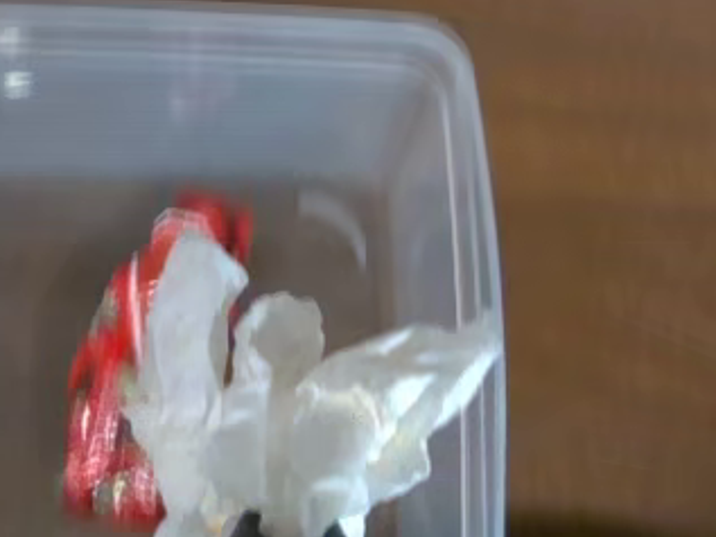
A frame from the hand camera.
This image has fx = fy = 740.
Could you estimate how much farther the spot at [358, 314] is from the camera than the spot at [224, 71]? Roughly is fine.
About 2 inches.
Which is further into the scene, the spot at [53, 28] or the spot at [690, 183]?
The spot at [690, 183].
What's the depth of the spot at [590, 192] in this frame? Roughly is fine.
About 13 inches.
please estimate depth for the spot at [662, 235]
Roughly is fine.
About 13 inches.
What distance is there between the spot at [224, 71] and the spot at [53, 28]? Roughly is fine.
About 2 inches.
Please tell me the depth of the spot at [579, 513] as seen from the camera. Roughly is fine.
About 12 inches.
